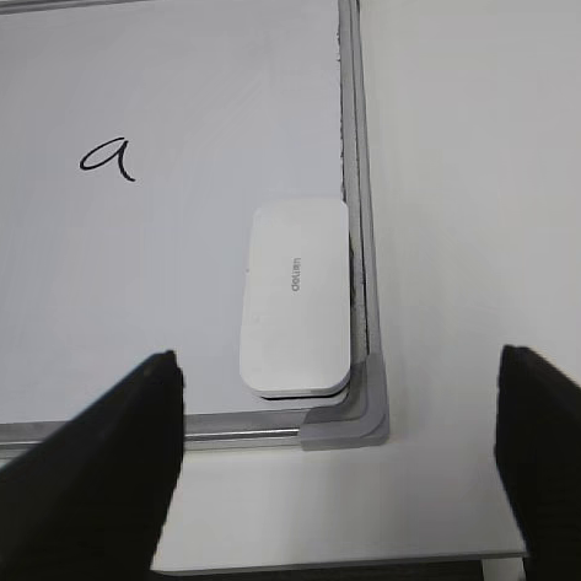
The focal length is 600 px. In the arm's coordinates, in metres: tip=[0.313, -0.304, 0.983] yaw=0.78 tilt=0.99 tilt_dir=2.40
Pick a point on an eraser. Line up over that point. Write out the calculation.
Eraser: at (297, 295)
Spot straight below the gripper: (358, 542)
Gap right in the image ≈ -0.031 m
Gap up in the image ≈ 0.129 m
Image right, in the arm's axes = (cos(yaw), sin(yaw)) = (cos(0.78), sin(0.78)) = (0.711, 0.703)
Image up, in the arm's axes = (-sin(yaw), cos(yaw)) = (-0.703, 0.711)
Move = gap right * image right + gap up * image up = -0.031 * (0.711, 0.703) + 0.129 * (-0.703, 0.711) = (-0.113, 0.070) m
New position = tip + move = (0.313, -0.304) + (-0.113, 0.070) = (0.200, -0.234) m
Length of the move = sqrt((-0.113)^2 + 0.070^2) = 0.133 m
Lined up already (within 0.02 m)? 0.133 >= 0.02, so no
